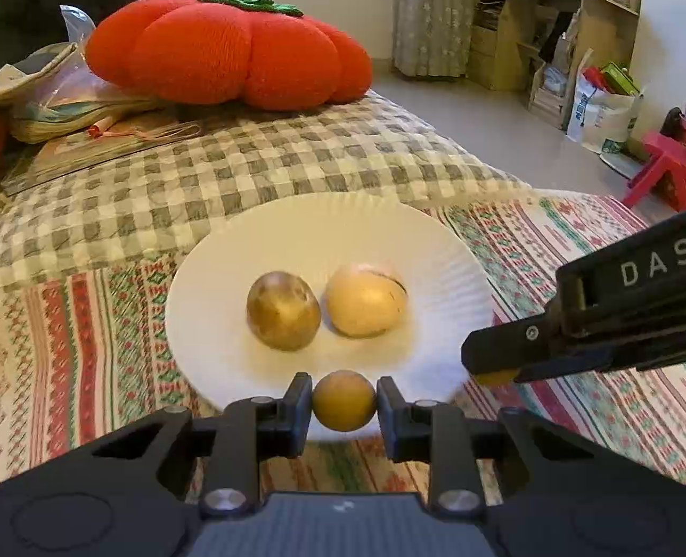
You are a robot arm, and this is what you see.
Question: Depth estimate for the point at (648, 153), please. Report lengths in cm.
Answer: 121 centimetres

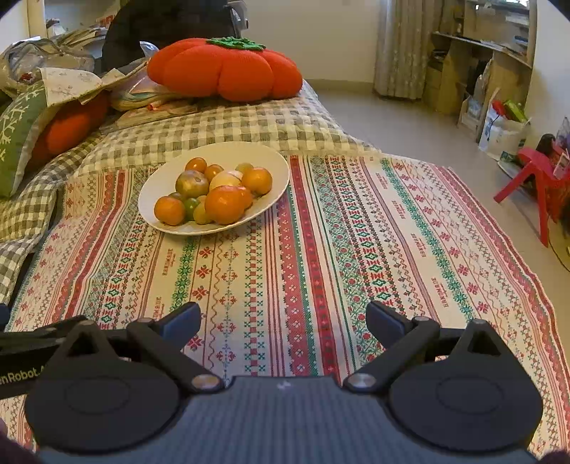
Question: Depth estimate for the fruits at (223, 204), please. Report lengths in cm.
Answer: 24 centimetres

